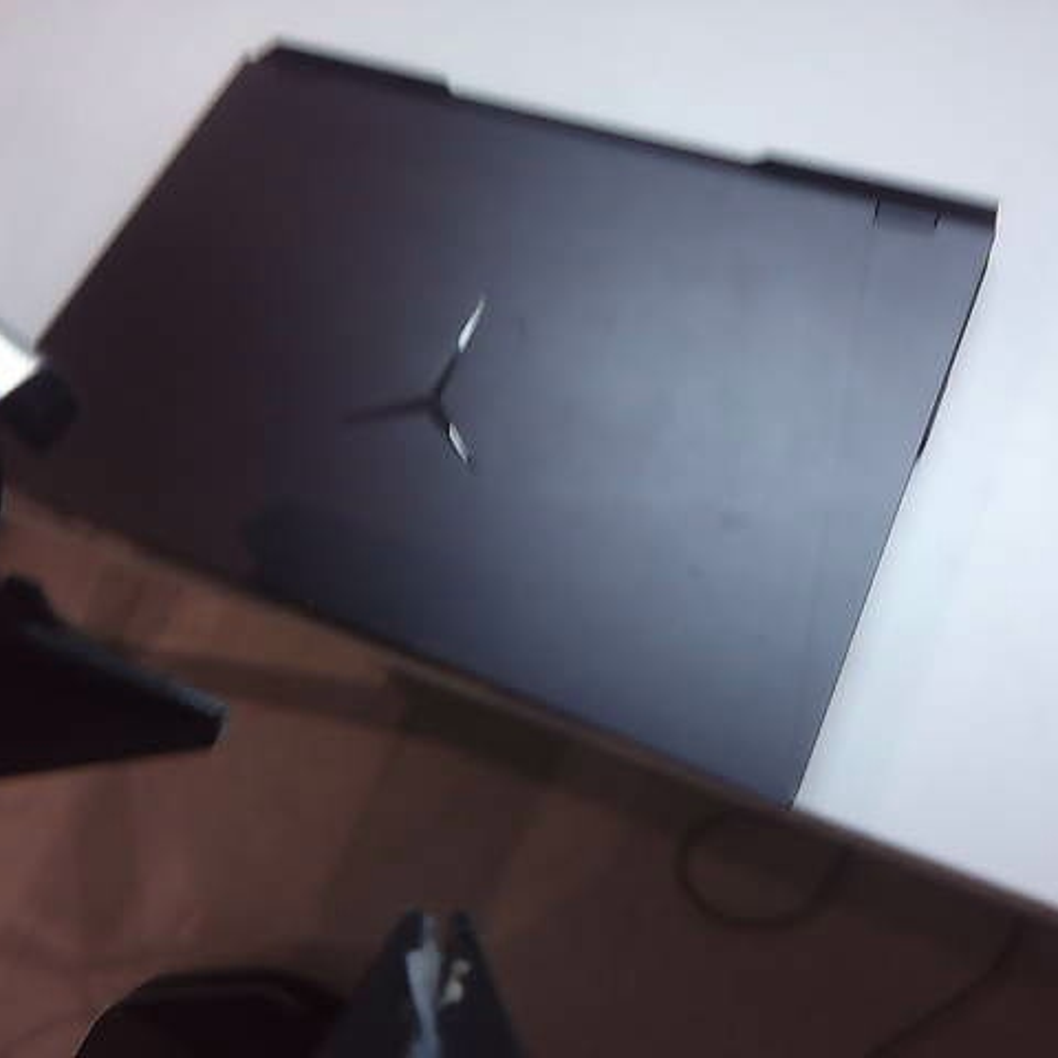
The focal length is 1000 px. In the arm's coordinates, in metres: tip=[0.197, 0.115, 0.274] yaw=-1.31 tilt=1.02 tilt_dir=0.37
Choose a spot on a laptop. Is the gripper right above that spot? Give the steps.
Laptop: pixel (558, 406)
Going straight down, the gripper lands at: (695, 1022)
Offset right in the picture ≈ -0.023 m
Offset up in the picture ≈ 0.210 m
Picture right, in the arm's axes = (cos(yaw), sin(yaw)) = (cos(-1.31), sin(-1.31)) = (0.258, -0.966)
Picture up, in the arm's axes = (-sin(yaw), cos(yaw)) = (0.966, 0.258)
Move = offset right * picture right + offset up * picture up = -0.023 * (0.258, -0.966) + 0.210 * (0.966, 0.258) = (0.197, 0.076) m
Target = tip + move = (0.197, 0.115) + (0.197, 0.076) = (0.394, 0.191) m
Length of the move = sqrt(0.197^2 + 0.076^2) = 0.211 m
Lined up (within 0.02 m)? 0.211 >= 0.02, so no
